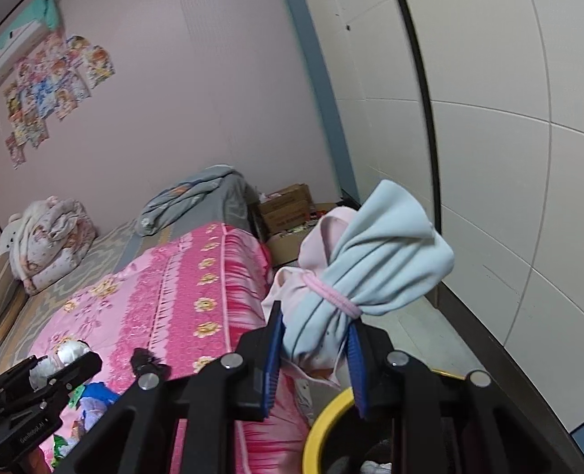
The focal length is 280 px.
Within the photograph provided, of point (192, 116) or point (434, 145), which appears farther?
point (192, 116)

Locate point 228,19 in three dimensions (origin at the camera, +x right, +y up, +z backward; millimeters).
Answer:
(-419, 1331, -1276)

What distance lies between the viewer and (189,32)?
127.0cm

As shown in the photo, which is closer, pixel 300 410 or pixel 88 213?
pixel 300 410

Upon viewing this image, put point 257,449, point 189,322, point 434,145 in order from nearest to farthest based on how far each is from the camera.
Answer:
point 257,449 → point 189,322 → point 434,145

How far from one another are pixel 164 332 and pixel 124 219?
1596 millimetres

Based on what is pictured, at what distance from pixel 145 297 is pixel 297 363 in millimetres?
713

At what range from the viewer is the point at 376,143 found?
103.4cm

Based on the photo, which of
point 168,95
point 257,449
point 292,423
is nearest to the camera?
point 257,449

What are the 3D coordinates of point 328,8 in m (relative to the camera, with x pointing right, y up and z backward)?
(0.127, 0.945, -0.839)

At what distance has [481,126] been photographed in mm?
451

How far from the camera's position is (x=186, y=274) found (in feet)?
2.325

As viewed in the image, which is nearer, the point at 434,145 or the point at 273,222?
the point at 434,145

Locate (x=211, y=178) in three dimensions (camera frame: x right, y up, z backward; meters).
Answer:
(-0.461, 0.332, -1.498)

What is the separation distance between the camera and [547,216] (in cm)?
34.5

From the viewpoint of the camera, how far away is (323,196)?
193.1 centimetres

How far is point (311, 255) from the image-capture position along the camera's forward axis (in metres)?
0.109

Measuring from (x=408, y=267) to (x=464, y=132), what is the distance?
60.7 cm

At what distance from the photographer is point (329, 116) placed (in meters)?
1.483

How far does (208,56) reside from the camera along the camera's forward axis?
1.375m

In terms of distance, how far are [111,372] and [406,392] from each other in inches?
25.30

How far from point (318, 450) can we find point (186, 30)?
1.966 m

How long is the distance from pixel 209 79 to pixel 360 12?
1101 mm
